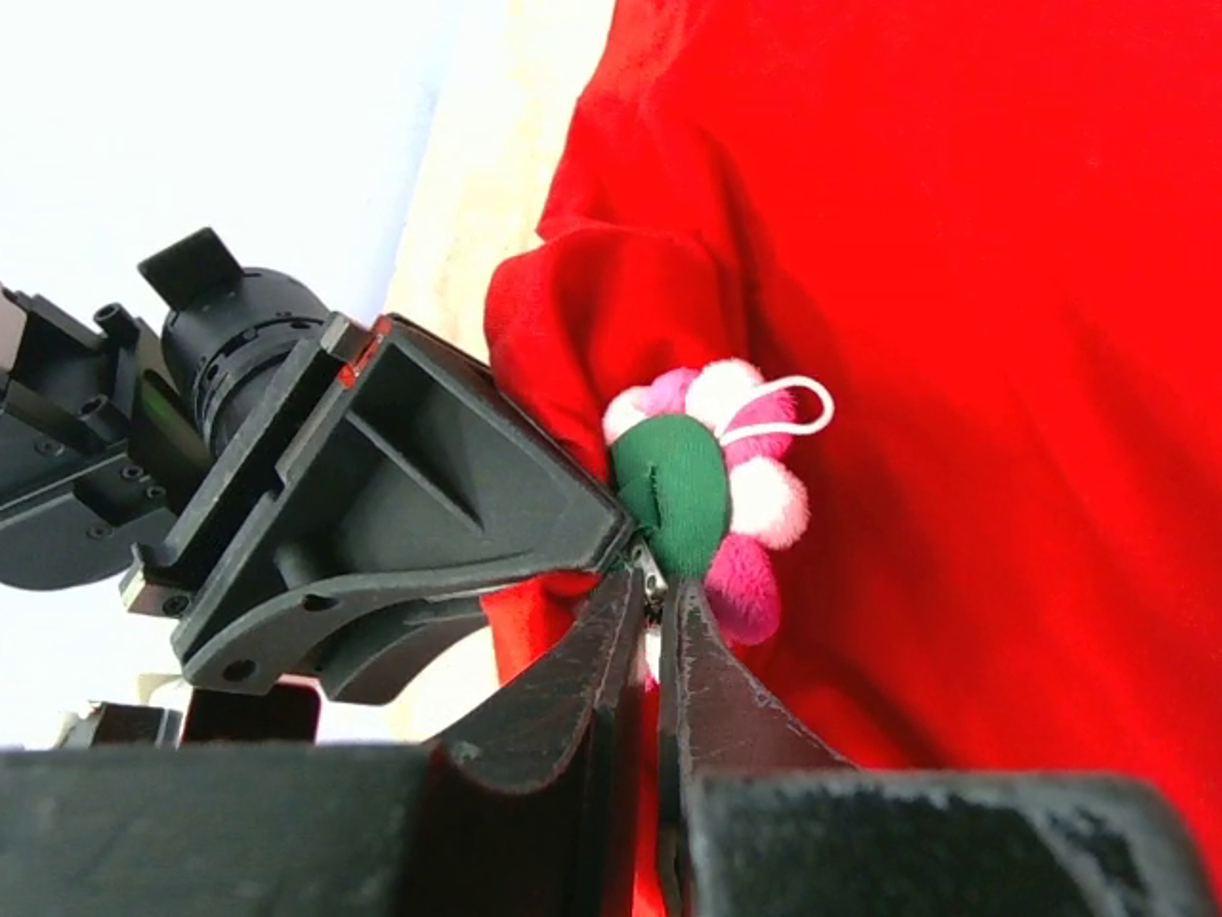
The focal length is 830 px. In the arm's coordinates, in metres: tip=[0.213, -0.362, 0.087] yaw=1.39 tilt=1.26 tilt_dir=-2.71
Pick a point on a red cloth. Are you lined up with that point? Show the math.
Red cloth: pixel (1102, 228)
Going straight down, the gripper lands at: (945, 583)
Gap right in the image ≈ 0.039 m
Gap up in the image ≈ 0.070 m
Image right, in the arm's axes = (cos(yaw), sin(yaw)) = (cos(1.39), sin(1.39)) = (0.180, 0.984)
Image up, in the arm's axes = (-sin(yaw), cos(yaw)) = (-0.984, 0.180)
Move = gap right × image right + gap up × image up = 0.039 × (0.180, 0.984) + 0.070 × (-0.984, 0.180) = (-0.062, 0.051) m
New position = tip + move = (0.213, -0.362) + (-0.062, 0.051) = (0.151, -0.311) m
Distance to move = √((-0.062)² + 0.051²) = 0.080 m
Lined up (within 0.02 m)? 0.080 ≥ 0.02, so no
